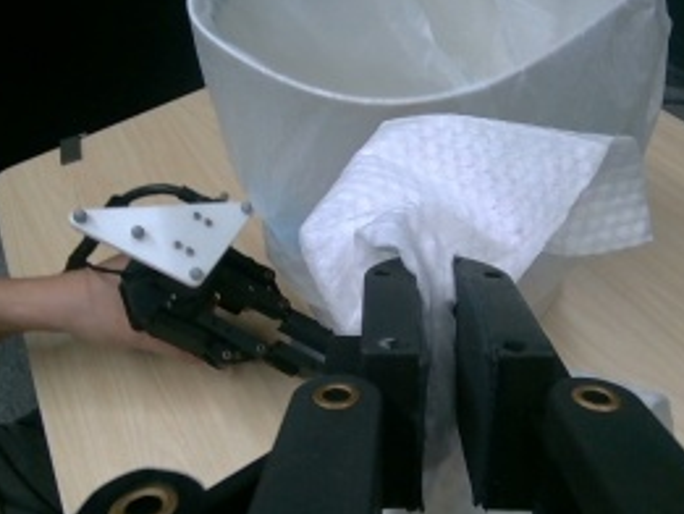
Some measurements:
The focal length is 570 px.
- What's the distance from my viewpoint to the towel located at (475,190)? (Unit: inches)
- 5.3 in
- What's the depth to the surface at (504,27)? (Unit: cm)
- 34.8 cm
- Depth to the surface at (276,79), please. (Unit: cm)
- 21.3 cm
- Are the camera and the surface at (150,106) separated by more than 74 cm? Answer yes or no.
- yes
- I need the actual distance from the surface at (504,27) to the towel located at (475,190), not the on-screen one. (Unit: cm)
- 25.7 cm
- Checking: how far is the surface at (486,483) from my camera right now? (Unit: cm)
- 7.9 cm
